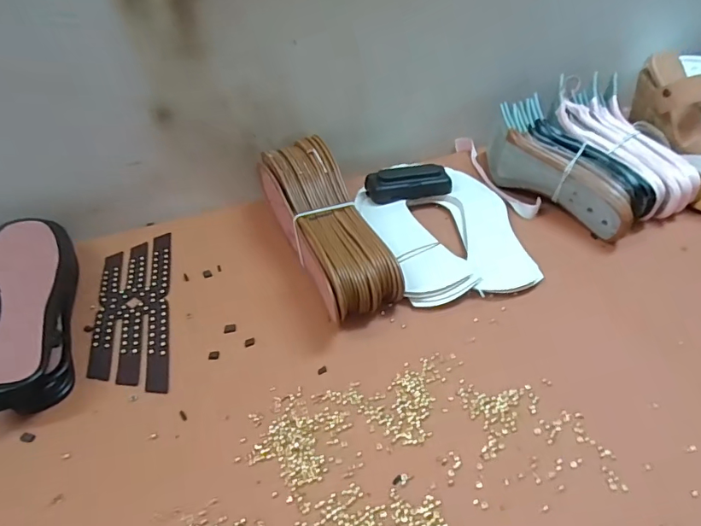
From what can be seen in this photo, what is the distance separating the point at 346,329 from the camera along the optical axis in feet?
1.51

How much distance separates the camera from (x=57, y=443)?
1.211 feet

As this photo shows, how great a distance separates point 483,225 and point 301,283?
22.2cm

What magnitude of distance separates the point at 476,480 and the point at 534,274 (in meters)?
0.23

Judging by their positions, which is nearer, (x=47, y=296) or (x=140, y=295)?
(x=47, y=296)

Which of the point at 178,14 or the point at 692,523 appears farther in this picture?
the point at 178,14

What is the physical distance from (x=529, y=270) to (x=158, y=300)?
386 mm

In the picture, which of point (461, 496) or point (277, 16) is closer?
point (461, 496)

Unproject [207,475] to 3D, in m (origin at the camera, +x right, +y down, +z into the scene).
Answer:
(-0.107, 0.158, 0.354)

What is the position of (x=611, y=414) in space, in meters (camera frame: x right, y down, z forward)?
(0.214, 0.124, 0.392)

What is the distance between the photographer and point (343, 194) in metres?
0.52

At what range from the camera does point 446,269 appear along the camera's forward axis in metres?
0.50

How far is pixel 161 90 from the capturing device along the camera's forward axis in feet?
1.61

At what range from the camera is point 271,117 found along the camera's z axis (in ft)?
1.81

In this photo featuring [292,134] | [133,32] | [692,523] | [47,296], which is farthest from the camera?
[292,134]

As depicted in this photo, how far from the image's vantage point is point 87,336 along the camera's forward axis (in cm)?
43.7

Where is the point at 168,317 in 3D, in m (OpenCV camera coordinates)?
(-0.177, 0.053, 0.463)

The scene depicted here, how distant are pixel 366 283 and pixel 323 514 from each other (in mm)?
194

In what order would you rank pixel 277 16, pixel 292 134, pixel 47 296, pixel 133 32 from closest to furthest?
pixel 47 296 → pixel 133 32 → pixel 277 16 → pixel 292 134

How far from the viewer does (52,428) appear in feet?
1.24

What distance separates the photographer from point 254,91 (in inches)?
20.91

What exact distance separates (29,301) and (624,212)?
1.945 feet

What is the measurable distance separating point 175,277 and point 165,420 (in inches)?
6.63
